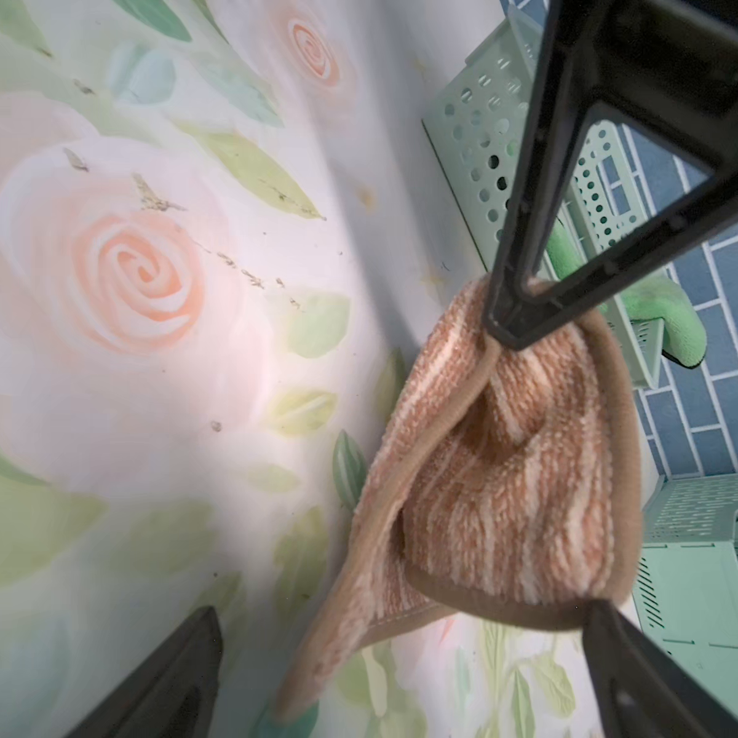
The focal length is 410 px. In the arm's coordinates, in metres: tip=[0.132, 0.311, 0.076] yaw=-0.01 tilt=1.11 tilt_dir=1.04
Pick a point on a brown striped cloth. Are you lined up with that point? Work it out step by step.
Brown striped cloth: at (498, 508)
Spot straight below the gripper: (252, 603)
Error right in the picture ~ 0.038 m
Error up in the picture ~ 0.025 m
Picture right, in the arm's axes = (cos(yaw), sin(yaw)) = (cos(-0.01), sin(-0.01)) = (1.000, -0.010)
Picture up, in the arm's axes = (-sin(yaw), cos(yaw)) = (0.010, 1.000)
Move = error right * picture right + error up * picture up = 0.038 * (1.000, -0.010) + 0.025 * (0.010, 1.000) = (0.038, 0.025) m
Goal = tip + move = (0.132, 0.311) + (0.038, 0.025) = (0.170, 0.336) m
Distance to move = sqrt(0.038**2 + 0.025**2) = 0.045 m
Lined up (within 0.02 m)? 0.045 >= 0.02, so no
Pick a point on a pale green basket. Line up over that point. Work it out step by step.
Pale green basket: at (473, 124)
Spot straight below the gripper: (252, 603)
Error right in the picture ~ 0.100 m
Error up in the picture ~ 0.277 m
Picture right, in the arm's axes = (cos(yaw), sin(yaw)) = (cos(-0.01), sin(-0.01)) = (1.000, -0.010)
Picture up, in the arm's axes = (-sin(yaw), cos(yaw)) = (0.010, 1.000)
Move = error right * picture right + error up * picture up = 0.100 * (1.000, -0.010) + 0.277 * (0.010, 1.000) = (0.103, 0.276) m
Goal = tip + move = (0.132, 0.311) + (0.103, 0.276) = (0.235, 0.587) m
Distance to move = sqrt(0.103**2 + 0.276**2) = 0.295 m
Lined up before moving (within 0.02 m)? 0.295 >= 0.02, so no
